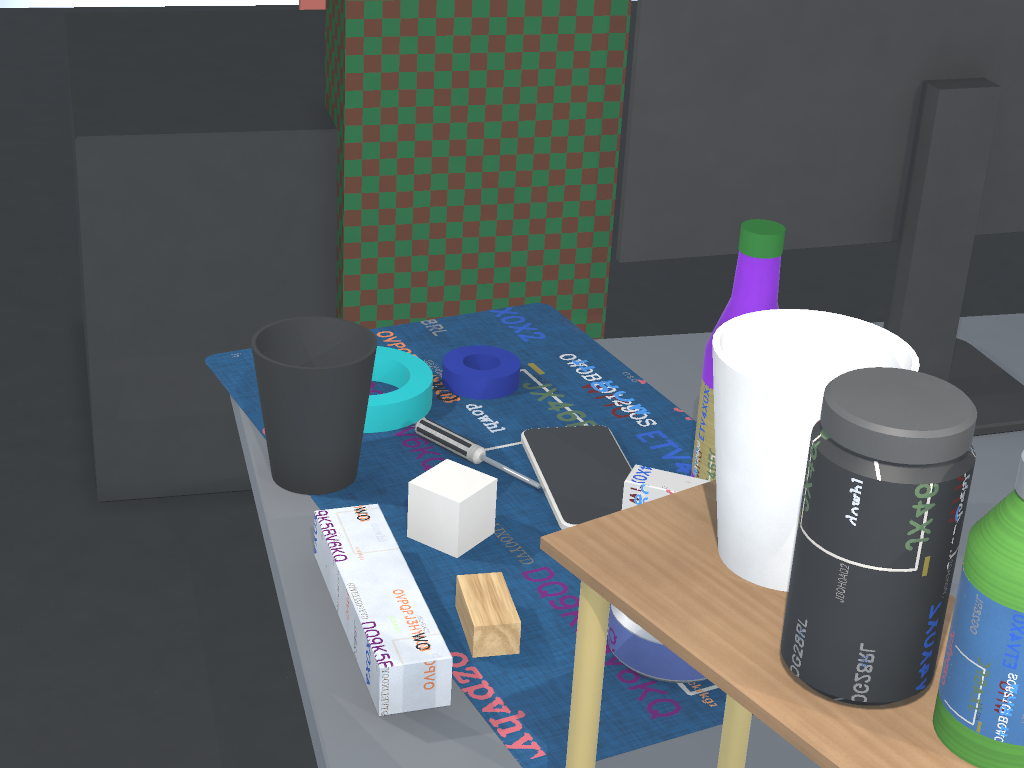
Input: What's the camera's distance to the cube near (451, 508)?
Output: 1.19 m.
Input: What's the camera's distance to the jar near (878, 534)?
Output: 0.65 m.
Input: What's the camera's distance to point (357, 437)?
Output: 1.27 m.
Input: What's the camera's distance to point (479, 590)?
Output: 1.13 m.
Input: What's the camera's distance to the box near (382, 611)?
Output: 1.08 m.
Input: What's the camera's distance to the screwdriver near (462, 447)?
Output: 1.33 m.
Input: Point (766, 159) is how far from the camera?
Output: 1.33 m.
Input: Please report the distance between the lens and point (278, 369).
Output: 1.22 m.
